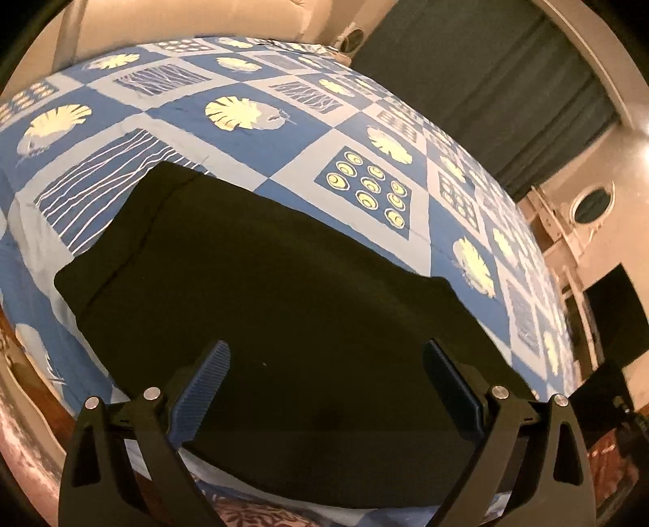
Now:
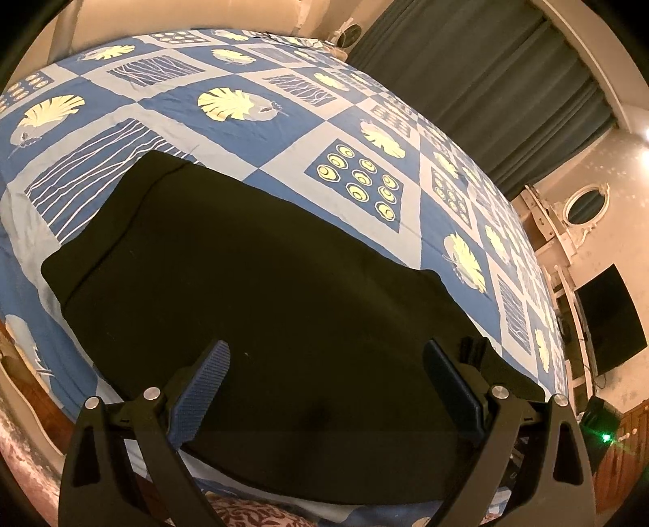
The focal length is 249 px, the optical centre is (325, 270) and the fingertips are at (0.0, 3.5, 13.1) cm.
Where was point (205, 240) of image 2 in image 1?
[219, 253]
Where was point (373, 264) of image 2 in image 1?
[385, 273]
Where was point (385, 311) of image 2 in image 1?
[397, 320]
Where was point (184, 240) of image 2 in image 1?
[198, 252]
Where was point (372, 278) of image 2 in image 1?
[384, 287]
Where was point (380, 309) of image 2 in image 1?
[392, 318]
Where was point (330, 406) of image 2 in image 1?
[340, 408]
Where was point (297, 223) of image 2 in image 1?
[309, 233]
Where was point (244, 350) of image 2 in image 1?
[260, 360]
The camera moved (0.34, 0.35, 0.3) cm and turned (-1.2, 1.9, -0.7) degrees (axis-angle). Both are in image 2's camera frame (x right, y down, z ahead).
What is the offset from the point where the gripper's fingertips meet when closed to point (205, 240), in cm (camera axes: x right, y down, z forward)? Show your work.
Match in image 1: (219, 253)
Lens distortion: small
Without the rotation = (219, 253) rotated by (1.2, -1.9, 0.7) degrees = (209, 246)
Parallax in y = 246 - 240 = 6 px, too small to triangulate
Estimated depth ≈ 15.4 cm
Right of the camera ≈ -8.1 cm
Down from the camera ≈ -2.1 cm
Offset = (right, down, depth) - fingertips = (-8.1, -2.1, 15.4) - (0.0, 3.5, 13.1) = (-8.1, -5.6, 2.3) cm
Between the fingers? no
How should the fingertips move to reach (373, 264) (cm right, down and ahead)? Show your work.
Match in image 1: (385, 273)
Lens distortion: small
Without the rotation = (385, 273) rotated by (1.2, -1.9, 0.7) degrees = (376, 268)
Parallax in y = 268 - 264 = 4 px, too small to triangulate
Estimated depth ≈ 22.8 cm
Right of the camera = (x - centre x) * depth / focal length = (373 - 325) * 22.8 / 249 = 4.4 cm
Down from the camera = (y - centre y) * depth / focal length = (264 - 270) * 22.8 / 249 = -0.5 cm
Offset = (right, down, depth) - fingertips = (4.4, -0.5, 22.8) - (0.0, 3.5, 13.1) = (4.4, -4.0, 9.7) cm
Between the fingers? no
